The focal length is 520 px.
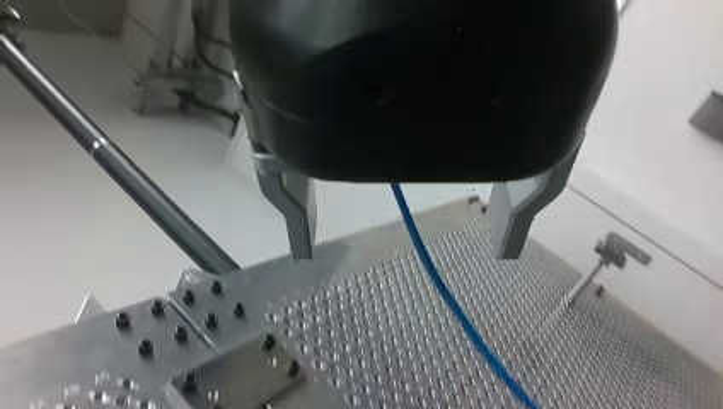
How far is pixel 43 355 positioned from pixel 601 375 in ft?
1.999

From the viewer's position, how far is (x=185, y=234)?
1.822ft

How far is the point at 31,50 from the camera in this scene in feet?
7.043

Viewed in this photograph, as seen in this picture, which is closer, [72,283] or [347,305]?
[347,305]

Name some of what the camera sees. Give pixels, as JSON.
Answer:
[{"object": "thin blue cable", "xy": [444, 290]}]

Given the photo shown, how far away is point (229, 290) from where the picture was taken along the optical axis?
0.464 meters

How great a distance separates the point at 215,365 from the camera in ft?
1.258

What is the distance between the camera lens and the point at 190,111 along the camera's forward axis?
234.6 cm

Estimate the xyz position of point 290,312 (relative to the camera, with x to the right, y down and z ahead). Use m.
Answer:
(-0.071, 0.085, 0.479)

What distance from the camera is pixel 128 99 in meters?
2.187

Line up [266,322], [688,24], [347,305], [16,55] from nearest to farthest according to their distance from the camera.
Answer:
[266,322], [347,305], [16,55], [688,24]

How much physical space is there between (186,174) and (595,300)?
1.514 meters

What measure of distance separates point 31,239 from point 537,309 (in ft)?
4.146

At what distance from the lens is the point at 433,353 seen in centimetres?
53.2

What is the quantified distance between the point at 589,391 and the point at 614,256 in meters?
0.200

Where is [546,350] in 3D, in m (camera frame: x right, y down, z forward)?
(0.224, 0.162, 0.649)

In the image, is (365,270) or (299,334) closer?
(299,334)

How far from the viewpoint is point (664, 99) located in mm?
1313
